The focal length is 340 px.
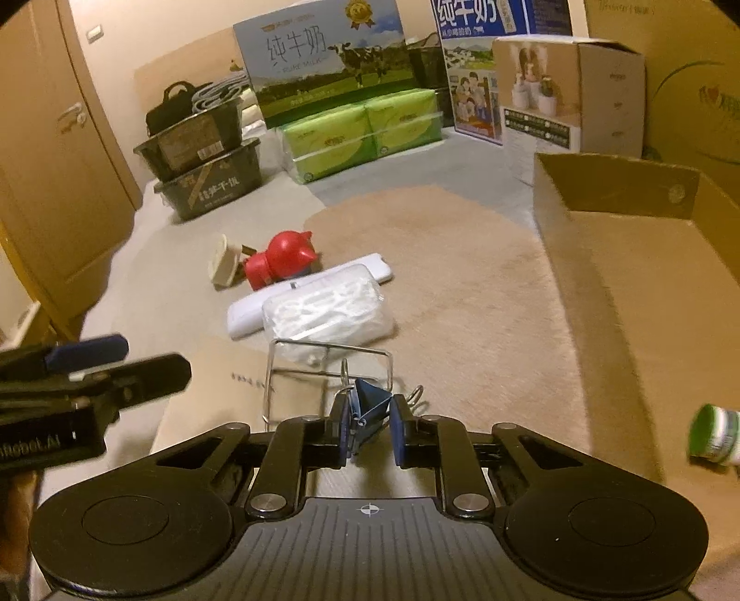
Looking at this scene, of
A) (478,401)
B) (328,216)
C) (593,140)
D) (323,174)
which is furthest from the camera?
(323,174)

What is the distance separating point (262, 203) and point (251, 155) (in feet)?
0.385

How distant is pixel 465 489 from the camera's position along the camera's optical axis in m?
0.061

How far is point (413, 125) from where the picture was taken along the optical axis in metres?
0.493

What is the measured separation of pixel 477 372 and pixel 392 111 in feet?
1.459

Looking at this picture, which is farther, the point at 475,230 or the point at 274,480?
the point at 475,230

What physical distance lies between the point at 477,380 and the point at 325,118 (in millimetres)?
431

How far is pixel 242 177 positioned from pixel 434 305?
1.443 feet

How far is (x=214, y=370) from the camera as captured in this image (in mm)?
185

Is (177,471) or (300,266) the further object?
(300,266)

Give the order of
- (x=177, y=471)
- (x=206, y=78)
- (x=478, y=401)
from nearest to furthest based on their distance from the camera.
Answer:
(x=177, y=471)
(x=478, y=401)
(x=206, y=78)

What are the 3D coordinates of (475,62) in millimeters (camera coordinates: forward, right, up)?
(403, 165, 394)

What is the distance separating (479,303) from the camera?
0.789ft

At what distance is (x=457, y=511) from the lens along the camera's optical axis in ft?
0.180

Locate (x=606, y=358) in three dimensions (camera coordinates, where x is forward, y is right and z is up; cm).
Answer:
(13.5, 11.3, -1.8)

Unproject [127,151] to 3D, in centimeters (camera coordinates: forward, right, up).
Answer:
(120.1, -113.3, 79.2)

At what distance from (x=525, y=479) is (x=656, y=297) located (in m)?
0.239

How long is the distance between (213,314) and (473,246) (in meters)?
0.245

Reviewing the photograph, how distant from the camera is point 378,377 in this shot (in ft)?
0.701

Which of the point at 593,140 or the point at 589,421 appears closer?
the point at 589,421

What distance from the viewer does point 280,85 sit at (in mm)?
434

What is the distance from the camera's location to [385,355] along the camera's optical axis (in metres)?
0.225

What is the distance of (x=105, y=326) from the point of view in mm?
349
